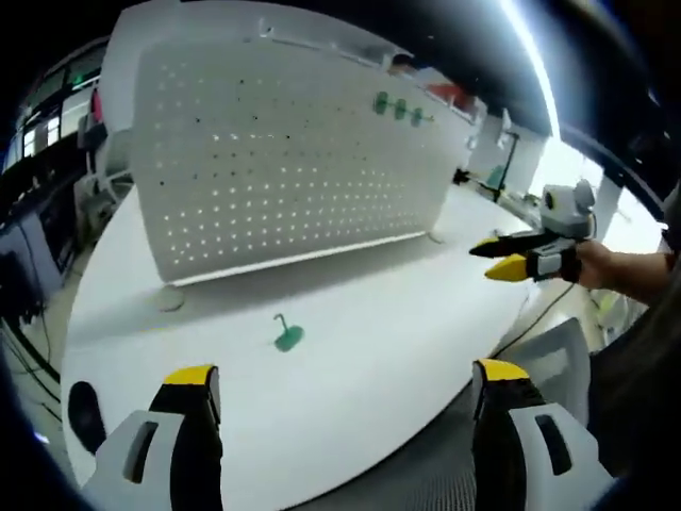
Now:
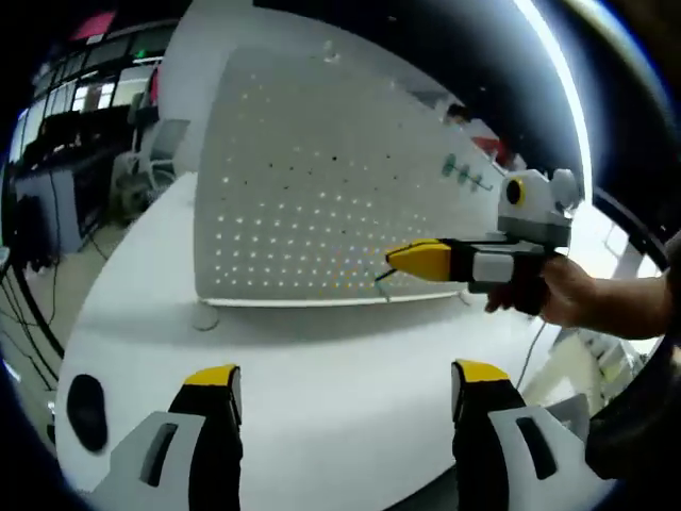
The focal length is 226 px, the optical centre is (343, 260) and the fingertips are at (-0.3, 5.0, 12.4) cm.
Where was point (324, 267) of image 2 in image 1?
[274, 225]
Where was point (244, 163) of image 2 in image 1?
[175, 146]
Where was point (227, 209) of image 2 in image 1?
[167, 191]
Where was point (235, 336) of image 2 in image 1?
[203, 309]
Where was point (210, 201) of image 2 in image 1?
[150, 188]
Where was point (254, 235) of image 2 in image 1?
[199, 208]
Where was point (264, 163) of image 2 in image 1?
[197, 142]
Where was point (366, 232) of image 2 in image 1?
[317, 194]
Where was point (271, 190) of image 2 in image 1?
[205, 162]
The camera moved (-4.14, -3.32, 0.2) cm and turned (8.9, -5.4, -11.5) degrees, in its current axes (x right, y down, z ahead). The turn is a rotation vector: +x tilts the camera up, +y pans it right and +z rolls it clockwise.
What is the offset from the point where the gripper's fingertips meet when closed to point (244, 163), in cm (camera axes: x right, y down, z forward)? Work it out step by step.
Same point in image 1: (175, 146)
Lens distortion: too large to triangulate
Estimated depth ≈ 23.2 cm
Right of the camera ≈ -11.8 cm
Down from the camera ≈ -11.5 cm
From the fingertips = (right, down, depth) - fingertips = (-11.8, -11.5, 23.2) - (-0.3, 5.0, 12.4) = (-11.5, -16.5, 10.8) cm
Between the fingers? no
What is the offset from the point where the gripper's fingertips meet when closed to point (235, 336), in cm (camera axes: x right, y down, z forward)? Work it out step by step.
Same point in image 1: (203, 309)
Lens distortion: too large to triangulate
Estimated depth ≈ 29.5 cm
Right of the camera ≈ -16.1 cm
Down from the camera ≈ 11.4 cm
From the fingertips = (right, down, depth) - fingertips = (-16.1, 11.4, 29.5) - (-0.3, 5.0, 12.4) = (-15.8, 6.4, 17.1) cm
Between the fingers? no
